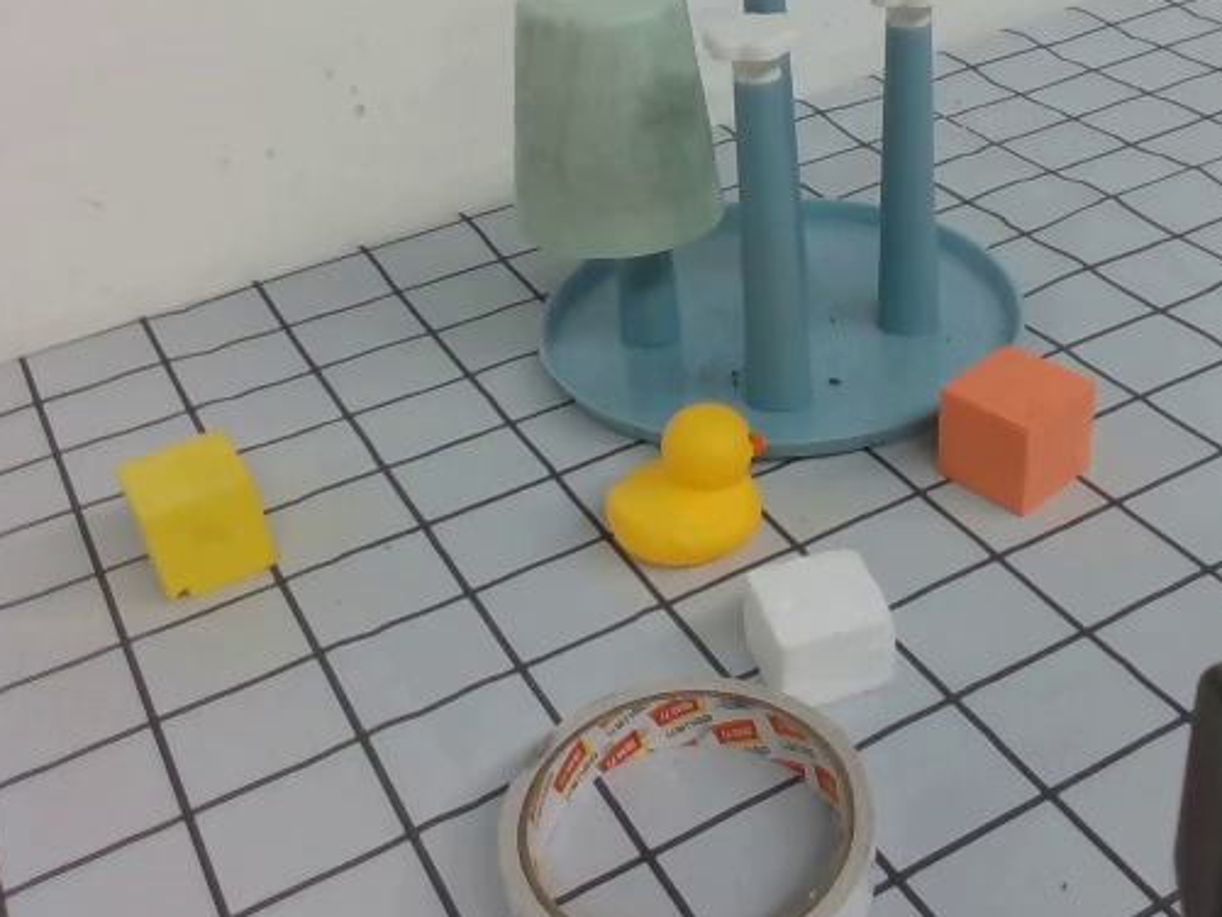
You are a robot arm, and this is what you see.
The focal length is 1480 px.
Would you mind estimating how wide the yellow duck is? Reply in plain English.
Looks like 2.1in.
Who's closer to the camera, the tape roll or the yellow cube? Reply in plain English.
Should be the tape roll.
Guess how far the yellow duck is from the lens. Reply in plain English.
Looks like 18.7in.
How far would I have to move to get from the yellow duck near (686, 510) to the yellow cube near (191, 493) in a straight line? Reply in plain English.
About 6.2in.
